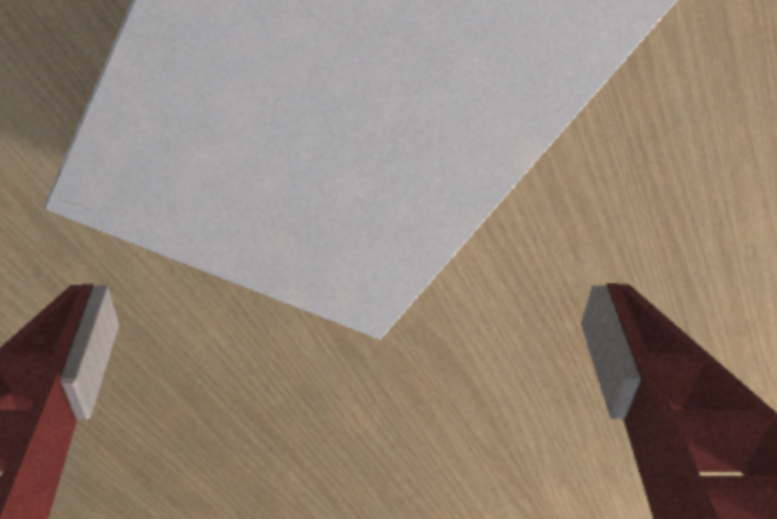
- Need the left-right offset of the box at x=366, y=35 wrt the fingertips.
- right 0.4cm
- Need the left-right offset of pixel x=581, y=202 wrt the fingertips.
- right 7.7cm
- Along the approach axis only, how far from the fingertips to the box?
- 7.9cm
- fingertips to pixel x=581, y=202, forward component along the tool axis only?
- 10.5cm
